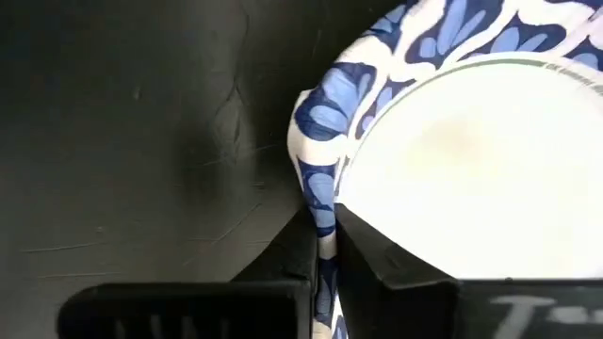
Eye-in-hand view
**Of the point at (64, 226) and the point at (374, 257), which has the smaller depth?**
point at (374, 257)

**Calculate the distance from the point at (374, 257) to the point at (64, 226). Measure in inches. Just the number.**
6

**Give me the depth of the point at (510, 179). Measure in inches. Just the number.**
5

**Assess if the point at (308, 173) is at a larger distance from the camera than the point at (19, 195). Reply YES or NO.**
NO.

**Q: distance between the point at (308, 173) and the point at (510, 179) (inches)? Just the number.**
4

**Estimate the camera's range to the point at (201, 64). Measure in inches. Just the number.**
5

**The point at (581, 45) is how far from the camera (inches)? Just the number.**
5

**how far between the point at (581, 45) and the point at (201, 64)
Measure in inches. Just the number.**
6

